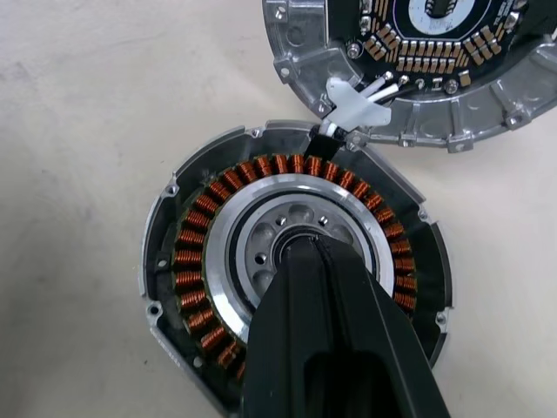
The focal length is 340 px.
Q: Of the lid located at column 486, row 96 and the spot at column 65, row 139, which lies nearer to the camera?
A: the lid located at column 486, row 96
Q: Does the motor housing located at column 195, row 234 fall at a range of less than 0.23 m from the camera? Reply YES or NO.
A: YES
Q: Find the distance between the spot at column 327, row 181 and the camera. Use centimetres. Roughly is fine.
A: 12 cm
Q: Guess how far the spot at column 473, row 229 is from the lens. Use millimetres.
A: 155 mm
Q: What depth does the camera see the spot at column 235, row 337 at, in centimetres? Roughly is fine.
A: 9 cm
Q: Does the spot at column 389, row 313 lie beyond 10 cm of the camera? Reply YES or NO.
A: NO
